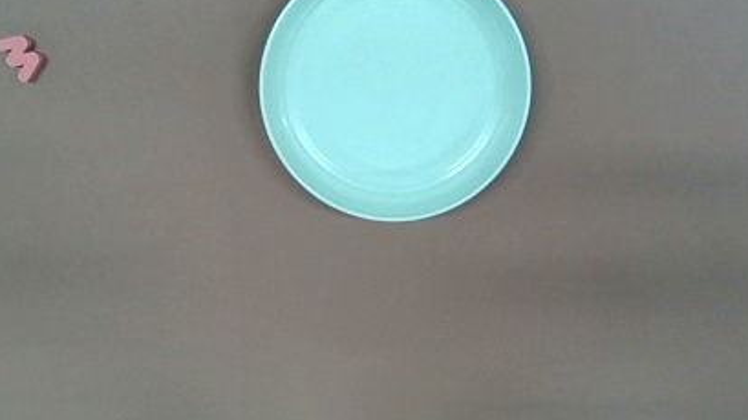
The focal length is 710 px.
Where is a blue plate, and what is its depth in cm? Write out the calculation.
Position in the image: (395, 83)
Endpoints: (260, 85), (529, 85)
Size in pixels = 529 - 260 = 269 px
True size: about 19.7 cm
Depth = focal length * true size / size in pixels = 710 * 19.7 / 269 = 52.0 cm
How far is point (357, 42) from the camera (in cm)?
52.6
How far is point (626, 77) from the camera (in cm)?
53.6
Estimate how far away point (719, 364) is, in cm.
60.3
